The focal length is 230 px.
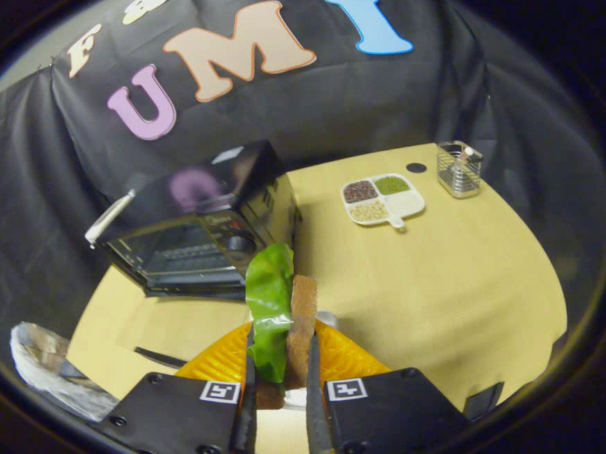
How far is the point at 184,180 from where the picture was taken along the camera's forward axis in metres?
0.34

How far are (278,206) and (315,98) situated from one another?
1.332 ft

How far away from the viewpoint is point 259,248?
25.8 centimetres

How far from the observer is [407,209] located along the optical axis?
0.38 meters

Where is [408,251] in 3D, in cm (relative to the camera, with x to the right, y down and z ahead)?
(16.6, 4.3, 32.8)

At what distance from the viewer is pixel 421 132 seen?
21.55 inches

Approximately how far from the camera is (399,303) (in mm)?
270

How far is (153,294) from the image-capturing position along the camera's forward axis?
1.207 ft

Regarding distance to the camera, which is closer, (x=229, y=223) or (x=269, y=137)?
(x=229, y=223)

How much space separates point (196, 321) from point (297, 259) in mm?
219

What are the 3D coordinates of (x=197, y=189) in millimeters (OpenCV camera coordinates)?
(-142, -59, 284)

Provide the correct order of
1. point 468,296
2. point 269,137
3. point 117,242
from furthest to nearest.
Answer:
point 269,137, point 117,242, point 468,296

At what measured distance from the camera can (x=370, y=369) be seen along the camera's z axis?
0.08 m

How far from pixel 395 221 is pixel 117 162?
3.290 ft

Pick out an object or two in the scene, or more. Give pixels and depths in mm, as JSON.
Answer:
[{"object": "table", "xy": [458, 278], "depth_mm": 262}]

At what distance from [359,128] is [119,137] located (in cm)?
86.4

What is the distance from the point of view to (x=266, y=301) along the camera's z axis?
4.37 inches

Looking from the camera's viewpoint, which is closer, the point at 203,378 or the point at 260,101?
the point at 203,378
